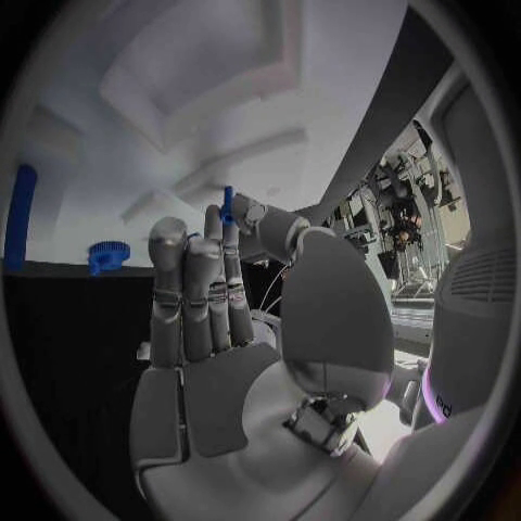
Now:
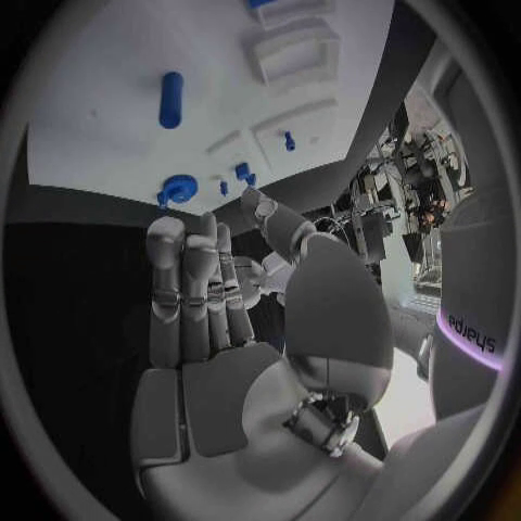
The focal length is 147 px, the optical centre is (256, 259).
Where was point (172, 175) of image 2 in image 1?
[94, 245]
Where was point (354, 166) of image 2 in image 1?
[330, 207]
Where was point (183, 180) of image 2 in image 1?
[110, 249]
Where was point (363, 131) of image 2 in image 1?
[344, 173]
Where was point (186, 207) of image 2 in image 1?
[129, 264]
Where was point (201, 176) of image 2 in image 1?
[129, 242]
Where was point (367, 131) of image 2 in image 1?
[350, 172]
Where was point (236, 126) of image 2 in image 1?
[142, 191]
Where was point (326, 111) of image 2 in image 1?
[288, 150]
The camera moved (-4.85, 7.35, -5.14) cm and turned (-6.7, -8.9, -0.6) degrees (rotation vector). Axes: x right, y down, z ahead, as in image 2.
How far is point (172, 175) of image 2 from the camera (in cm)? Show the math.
In image 1: (94, 245)
Lens distortion: too large to triangulate
Depth by eye ≈ 19.1 cm
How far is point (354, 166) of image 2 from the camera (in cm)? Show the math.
In image 1: (330, 207)
Lens distortion: too large to triangulate
Depth by eye ≈ 30.5 cm
